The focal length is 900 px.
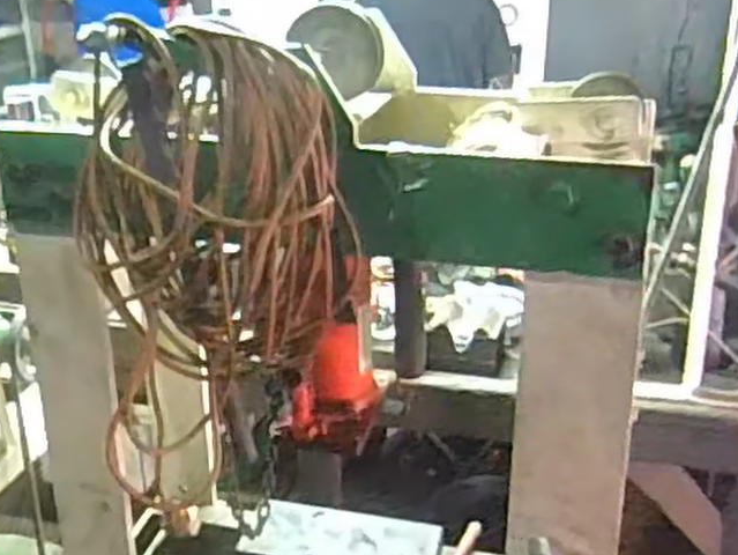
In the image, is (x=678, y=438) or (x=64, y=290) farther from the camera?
(x=678, y=438)

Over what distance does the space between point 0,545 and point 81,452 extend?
1.614 ft

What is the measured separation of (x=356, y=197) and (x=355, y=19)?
0.24 meters

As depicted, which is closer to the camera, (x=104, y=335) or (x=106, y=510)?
(x=104, y=335)

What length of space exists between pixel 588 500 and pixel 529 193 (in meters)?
0.37

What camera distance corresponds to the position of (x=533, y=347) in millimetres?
1037

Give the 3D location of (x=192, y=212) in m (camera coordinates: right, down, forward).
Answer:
(-0.167, -0.062, 0.846)

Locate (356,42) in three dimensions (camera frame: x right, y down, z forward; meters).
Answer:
(-0.015, -0.275, 1.056)

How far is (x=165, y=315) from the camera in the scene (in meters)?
0.99

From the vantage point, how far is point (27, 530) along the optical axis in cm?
157.5

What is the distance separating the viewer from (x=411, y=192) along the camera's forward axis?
1.01m

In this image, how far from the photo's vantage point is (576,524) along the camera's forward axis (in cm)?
108.6

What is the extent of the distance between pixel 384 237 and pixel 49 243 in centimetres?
42.7

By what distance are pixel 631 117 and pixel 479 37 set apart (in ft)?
6.21

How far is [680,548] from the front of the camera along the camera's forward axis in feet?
5.35

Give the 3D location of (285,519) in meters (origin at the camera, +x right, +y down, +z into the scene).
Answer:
(-0.136, 0.396, 1.473)

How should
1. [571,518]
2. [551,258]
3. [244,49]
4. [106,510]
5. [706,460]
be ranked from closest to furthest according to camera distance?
[244,49] → [551,258] → [571,518] → [106,510] → [706,460]

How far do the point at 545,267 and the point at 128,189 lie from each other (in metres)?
0.47

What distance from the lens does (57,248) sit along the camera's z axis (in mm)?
1115

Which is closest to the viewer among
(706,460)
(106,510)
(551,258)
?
(551,258)

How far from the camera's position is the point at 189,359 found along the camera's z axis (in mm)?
1040

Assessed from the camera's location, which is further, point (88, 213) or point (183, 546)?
point (183, 546)

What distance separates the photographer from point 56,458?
1266 mm
